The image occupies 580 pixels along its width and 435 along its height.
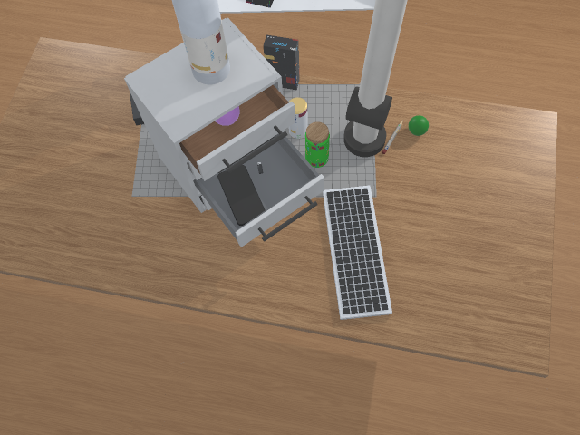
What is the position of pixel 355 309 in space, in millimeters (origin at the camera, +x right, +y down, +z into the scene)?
(163, 228, 1545)

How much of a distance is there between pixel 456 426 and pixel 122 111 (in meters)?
1.542

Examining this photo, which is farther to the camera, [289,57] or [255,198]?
[289,57]

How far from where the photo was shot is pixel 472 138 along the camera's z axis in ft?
5.757

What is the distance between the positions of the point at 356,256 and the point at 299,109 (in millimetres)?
418

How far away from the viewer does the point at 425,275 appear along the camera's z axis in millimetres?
1593

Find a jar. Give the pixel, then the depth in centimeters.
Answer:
[317,144], 161.7 centimeters

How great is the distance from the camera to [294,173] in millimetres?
1611

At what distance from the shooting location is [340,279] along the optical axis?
157.8cm

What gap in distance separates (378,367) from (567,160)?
3.917 feet

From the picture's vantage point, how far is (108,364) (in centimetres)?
232.1

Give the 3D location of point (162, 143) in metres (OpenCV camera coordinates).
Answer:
(-0.311, -0.180, 1.523)

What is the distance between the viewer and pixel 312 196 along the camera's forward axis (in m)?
1.567

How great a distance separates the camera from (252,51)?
4.755ft

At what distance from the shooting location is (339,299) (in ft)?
5.119

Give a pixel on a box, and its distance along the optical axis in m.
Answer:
(284, 59), 1.721 m

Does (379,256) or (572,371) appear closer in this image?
(379,256)

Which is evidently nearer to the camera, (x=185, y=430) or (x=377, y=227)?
(x=377, y=227)

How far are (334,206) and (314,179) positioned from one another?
170mm
